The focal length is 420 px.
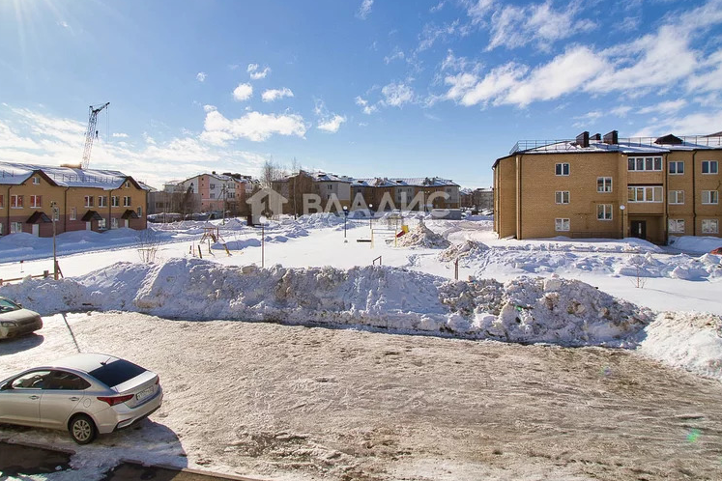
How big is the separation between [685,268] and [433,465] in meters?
20.7

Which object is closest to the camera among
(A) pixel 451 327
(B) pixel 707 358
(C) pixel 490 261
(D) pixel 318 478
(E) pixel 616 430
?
(D) pixel 318 478

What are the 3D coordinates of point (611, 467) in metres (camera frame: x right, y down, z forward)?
(3.85, 3.49, 6.90)

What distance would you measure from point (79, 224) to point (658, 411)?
180ft

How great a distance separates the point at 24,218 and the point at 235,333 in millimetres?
41370

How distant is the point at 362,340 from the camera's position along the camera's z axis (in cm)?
1289

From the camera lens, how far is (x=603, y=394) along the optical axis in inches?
371

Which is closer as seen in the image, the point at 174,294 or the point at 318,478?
the point at 318,478

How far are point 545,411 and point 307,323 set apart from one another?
819 centimetres

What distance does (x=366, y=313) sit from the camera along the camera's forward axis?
47.5 ft

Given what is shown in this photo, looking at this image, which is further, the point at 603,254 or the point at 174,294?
the point at 603,254

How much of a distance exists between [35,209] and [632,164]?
5813 cm

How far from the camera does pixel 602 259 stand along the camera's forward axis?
2384cm

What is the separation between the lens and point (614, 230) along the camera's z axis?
36.9m

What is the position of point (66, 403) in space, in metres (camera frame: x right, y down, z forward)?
(-5.25, 2.87, 7.53)

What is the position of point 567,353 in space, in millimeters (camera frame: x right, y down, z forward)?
(5618, 3057, 11899)

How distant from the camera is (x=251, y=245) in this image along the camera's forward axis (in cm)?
3826

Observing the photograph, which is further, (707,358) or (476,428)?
(707,358)

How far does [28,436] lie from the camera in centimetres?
773

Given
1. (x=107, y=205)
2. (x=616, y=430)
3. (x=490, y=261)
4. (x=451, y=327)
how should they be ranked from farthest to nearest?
(x=107, y=205)
(x=490, y=261)
(x=451, y=327)
(x=616, y=430)

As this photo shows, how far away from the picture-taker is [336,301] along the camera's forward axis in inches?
597

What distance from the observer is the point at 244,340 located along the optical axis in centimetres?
1291

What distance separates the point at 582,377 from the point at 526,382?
150cm
